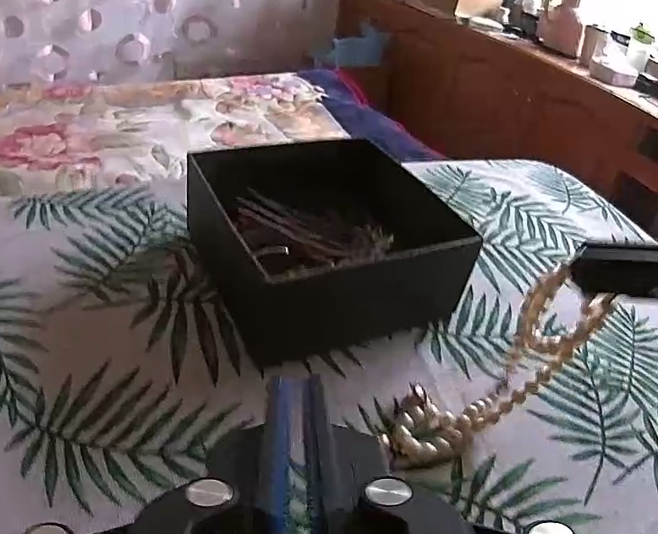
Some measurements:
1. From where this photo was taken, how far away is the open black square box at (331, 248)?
306 mm.
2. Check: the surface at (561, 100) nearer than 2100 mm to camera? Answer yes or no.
Yes.
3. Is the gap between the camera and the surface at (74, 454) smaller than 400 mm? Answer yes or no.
Yes.
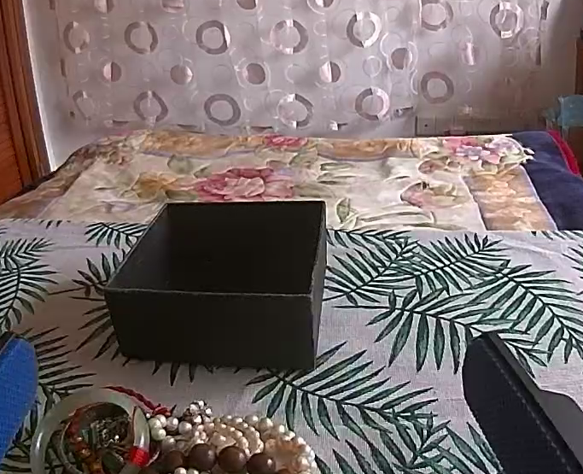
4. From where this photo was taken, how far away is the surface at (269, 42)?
2095 mm.
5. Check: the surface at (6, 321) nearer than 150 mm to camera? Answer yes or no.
No.
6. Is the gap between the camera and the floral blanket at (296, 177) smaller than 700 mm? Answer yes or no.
No.
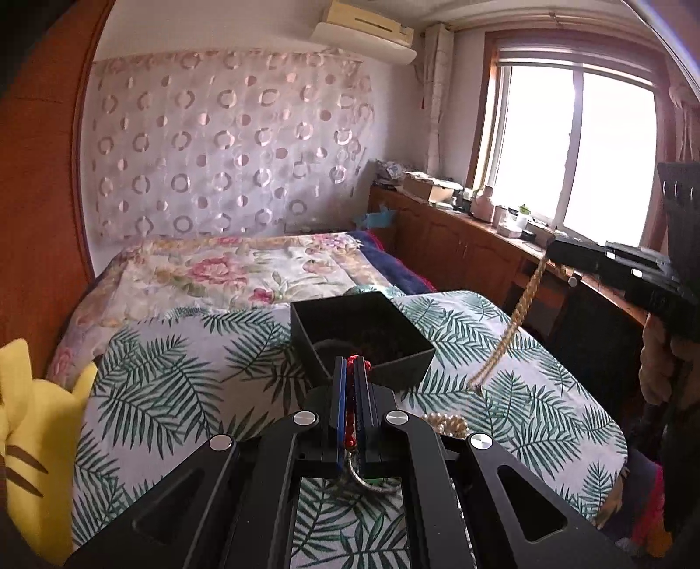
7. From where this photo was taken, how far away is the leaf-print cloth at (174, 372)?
259 mm.
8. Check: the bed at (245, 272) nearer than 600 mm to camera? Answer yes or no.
No.
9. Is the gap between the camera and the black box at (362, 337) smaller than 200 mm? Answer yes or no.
No.
